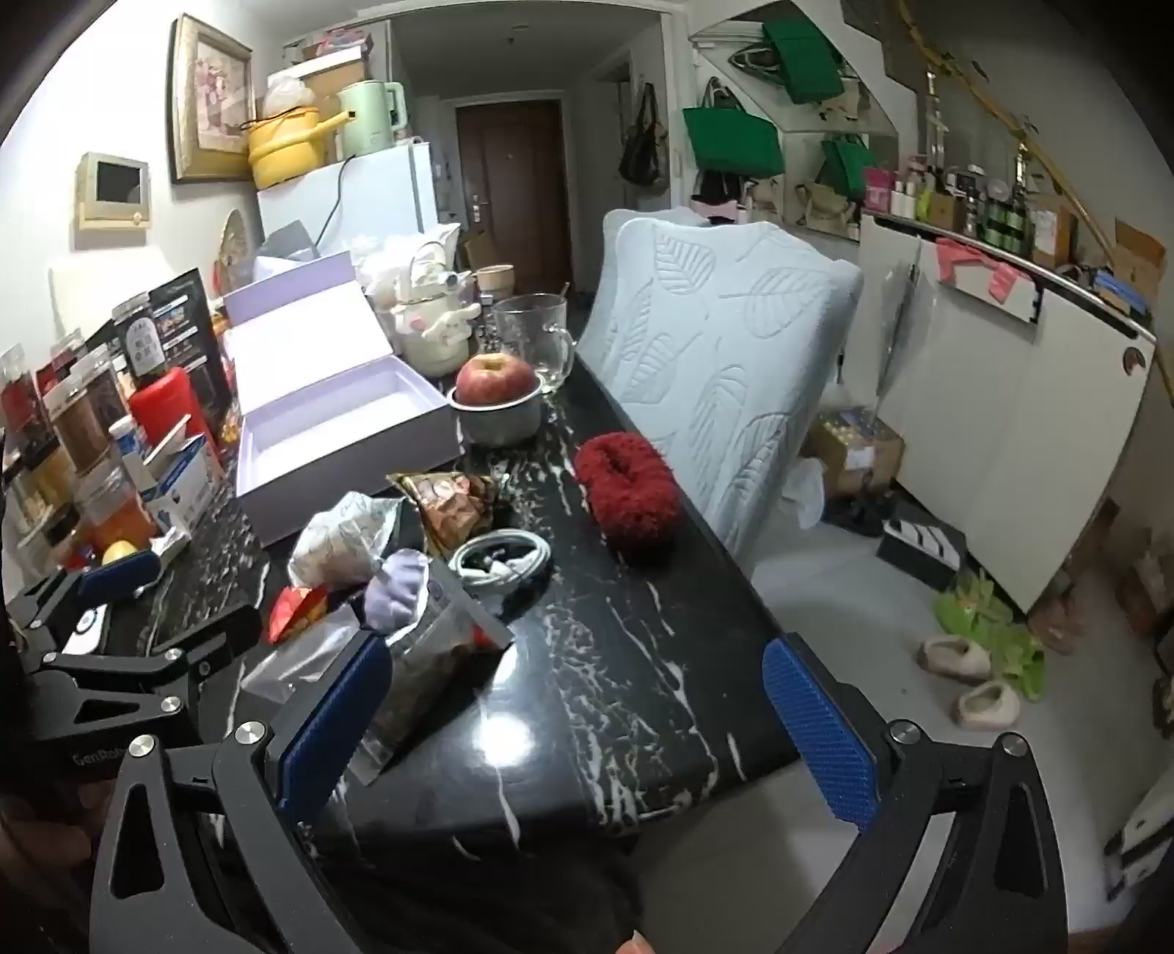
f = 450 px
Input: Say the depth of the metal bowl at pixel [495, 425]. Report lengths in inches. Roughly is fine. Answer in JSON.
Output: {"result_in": 16}
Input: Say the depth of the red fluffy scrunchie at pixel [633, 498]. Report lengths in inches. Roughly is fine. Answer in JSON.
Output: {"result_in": 12}
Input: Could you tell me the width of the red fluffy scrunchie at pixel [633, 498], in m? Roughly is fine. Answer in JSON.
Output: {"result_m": 0.06}
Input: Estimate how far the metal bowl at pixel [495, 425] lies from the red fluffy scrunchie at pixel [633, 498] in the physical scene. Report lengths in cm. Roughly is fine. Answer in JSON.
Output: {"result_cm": 17}
